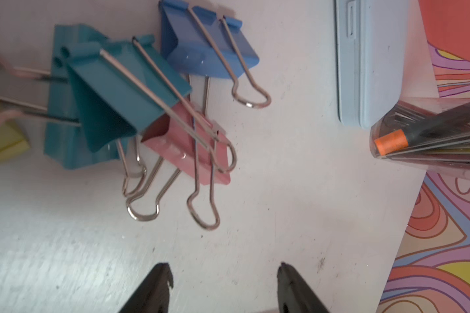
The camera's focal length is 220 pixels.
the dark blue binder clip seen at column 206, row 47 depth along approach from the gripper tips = 6 cm
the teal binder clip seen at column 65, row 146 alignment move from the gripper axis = 6 cm to the left; 5 cm up
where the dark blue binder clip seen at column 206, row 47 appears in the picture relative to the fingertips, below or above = above
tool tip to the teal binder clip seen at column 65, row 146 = 8 cm
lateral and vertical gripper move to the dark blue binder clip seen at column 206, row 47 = 1 cm to the left; 8 cm up
